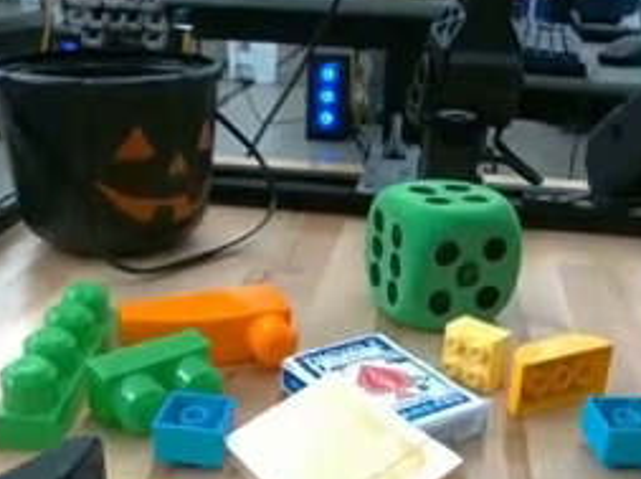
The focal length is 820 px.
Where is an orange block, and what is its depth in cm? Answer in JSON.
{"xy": [239, 315], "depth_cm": 47.9}
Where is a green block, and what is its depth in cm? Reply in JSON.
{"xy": [442, 224], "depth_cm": 49.6}
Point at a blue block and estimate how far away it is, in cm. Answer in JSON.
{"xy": [193, 419], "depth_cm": 39.6}
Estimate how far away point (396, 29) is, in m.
1.141
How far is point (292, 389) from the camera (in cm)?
44.6
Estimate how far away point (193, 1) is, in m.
1.236
